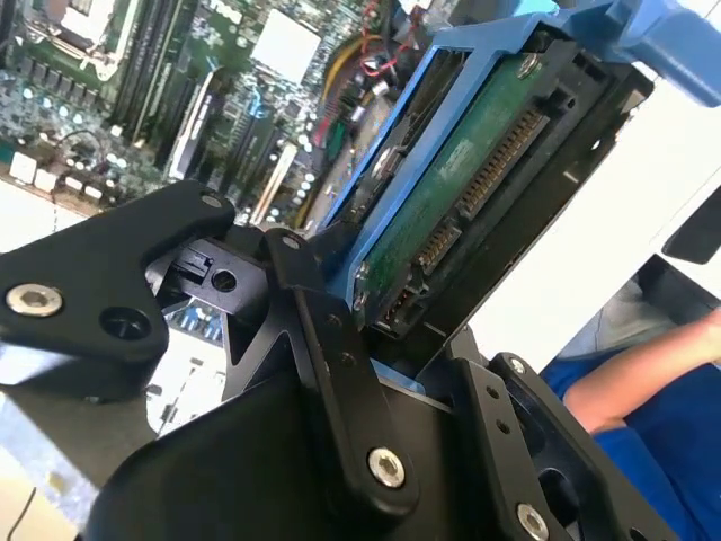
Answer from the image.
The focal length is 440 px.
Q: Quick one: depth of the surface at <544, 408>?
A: Approximately 4.1 in
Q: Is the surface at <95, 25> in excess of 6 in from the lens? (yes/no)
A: Yes
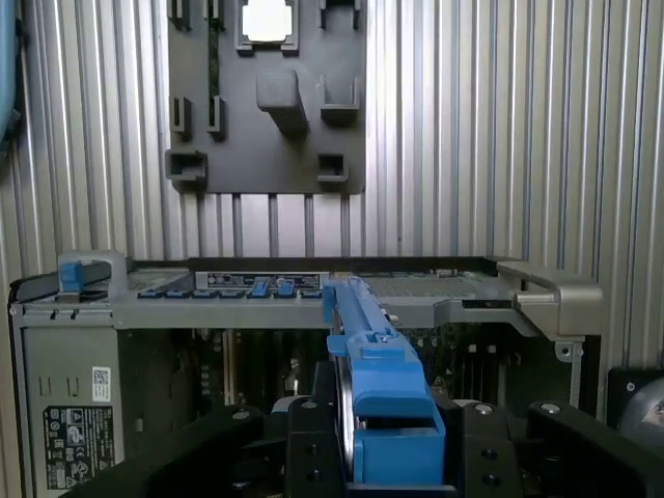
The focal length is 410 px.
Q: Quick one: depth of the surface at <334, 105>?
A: Approximately 15.4 in
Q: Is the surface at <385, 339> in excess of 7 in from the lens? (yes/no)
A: No
